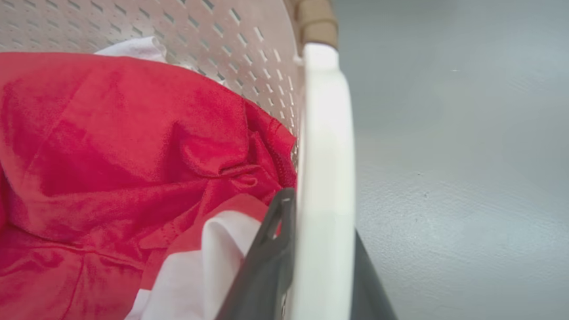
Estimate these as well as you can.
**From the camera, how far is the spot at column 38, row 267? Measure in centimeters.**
Around 15.3 cm.

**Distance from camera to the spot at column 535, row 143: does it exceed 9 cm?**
Yes.

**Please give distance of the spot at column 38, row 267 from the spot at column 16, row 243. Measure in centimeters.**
Around 1.5 cm.

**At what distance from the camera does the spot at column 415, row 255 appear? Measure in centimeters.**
Around 19.2 cm.

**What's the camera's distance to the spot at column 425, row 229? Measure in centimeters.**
Around 19.4 cm.

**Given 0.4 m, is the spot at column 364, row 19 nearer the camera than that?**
Yes.

